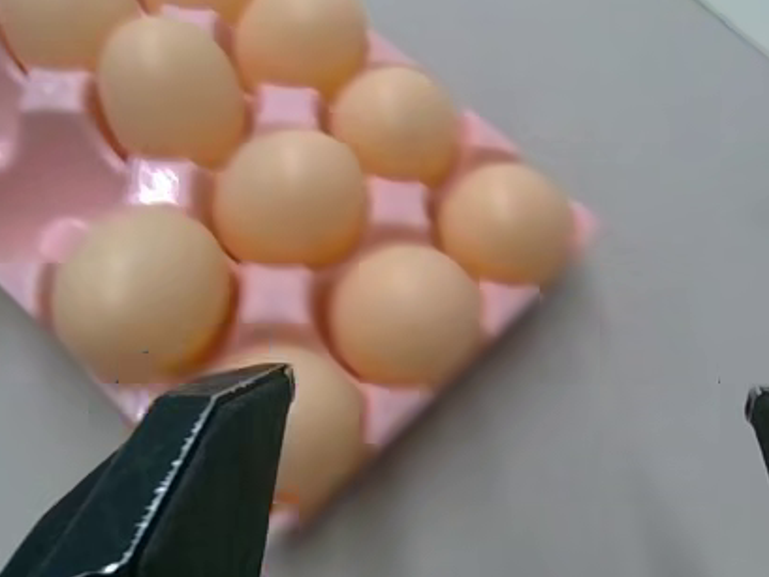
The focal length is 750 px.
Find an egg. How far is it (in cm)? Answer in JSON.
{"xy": [164, 119], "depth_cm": 20.8}
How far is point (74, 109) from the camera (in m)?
0.21
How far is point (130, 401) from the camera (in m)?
0.18
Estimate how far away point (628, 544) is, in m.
0.20
